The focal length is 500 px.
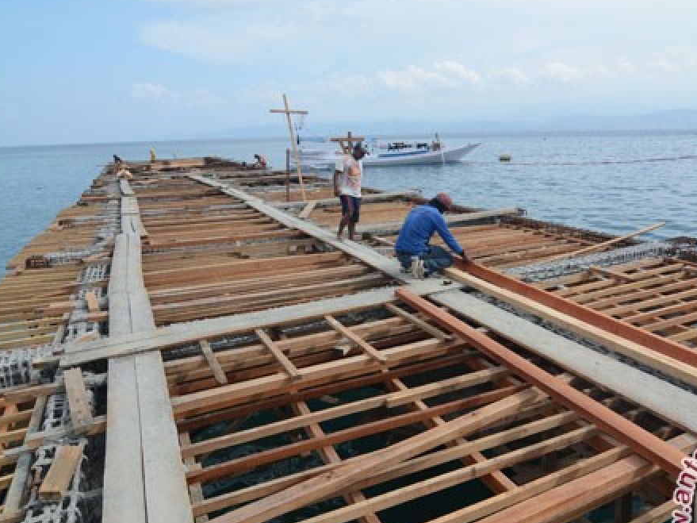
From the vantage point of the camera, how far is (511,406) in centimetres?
418

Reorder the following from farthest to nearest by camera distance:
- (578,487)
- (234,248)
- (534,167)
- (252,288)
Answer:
(534,167), (234,248), (252,288), (578,487)

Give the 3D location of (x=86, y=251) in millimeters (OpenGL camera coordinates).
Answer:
(-5343, 198, -10546)

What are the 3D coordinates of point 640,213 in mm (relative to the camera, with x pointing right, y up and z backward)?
(15812, 2622, -26068)

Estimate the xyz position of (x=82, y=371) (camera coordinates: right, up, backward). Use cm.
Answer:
(-268, -111, -516)

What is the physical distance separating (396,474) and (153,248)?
26.8 feet

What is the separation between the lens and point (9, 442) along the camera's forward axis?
4.47 metres

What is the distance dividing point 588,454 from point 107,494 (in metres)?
4.09

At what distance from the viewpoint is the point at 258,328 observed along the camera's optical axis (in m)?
6.01

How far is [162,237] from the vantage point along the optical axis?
38.5ft

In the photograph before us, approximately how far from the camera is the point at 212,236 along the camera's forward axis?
37.6ft

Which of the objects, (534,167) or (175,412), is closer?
(175,412)

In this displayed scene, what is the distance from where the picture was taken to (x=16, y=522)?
3339mm

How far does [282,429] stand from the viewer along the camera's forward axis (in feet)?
13.7

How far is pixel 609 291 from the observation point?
738 cm

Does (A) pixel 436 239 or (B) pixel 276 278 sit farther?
(A) pixel 436 239

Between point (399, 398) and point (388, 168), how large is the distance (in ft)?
189

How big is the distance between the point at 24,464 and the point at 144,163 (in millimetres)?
35929

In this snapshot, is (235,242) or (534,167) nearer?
(235,242)

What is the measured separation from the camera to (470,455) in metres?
3.88

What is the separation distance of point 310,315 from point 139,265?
4121 millimetres

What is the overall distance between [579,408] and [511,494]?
113 cm

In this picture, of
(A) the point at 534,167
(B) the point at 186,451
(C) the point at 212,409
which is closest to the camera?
(B) the point at 186,451
